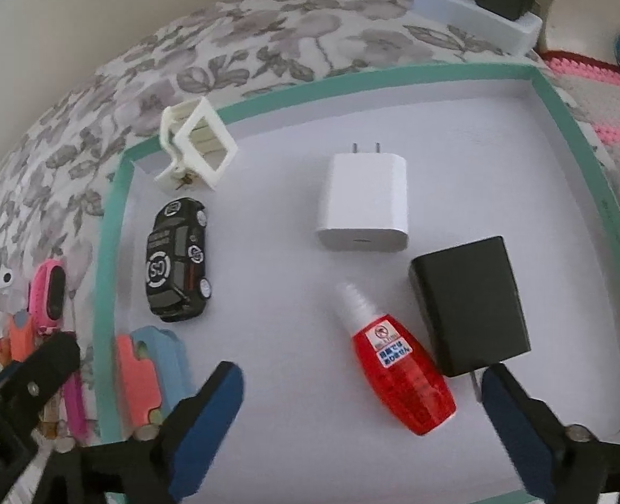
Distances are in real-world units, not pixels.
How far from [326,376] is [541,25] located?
1.104 feet

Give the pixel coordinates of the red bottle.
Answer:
(399, 367)

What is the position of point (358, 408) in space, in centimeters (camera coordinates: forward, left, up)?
(14.0, -2.1, -7.3)

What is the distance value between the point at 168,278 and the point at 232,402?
8.4 cm

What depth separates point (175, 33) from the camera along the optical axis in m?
0.329

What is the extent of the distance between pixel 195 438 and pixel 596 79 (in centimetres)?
38.3

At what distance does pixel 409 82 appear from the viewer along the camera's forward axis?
178 millimetres

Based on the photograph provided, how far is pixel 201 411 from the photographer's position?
0.078 metres

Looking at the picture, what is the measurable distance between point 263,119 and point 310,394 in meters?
0.167

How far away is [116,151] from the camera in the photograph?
0.854 ft

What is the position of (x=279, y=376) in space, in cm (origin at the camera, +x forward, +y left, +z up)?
(15.4, 1.7, -6.1)

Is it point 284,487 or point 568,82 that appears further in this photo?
point 568,82

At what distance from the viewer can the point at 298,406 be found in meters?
0.147

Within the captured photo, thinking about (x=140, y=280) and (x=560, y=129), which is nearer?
(x=560, y=129)

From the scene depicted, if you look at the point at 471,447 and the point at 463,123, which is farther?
the point at 463,123

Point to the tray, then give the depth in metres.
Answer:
(613, 229), 0.115 metres

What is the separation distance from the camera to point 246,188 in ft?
0.650

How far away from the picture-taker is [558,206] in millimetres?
147

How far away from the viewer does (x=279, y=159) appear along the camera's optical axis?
0.200 meters
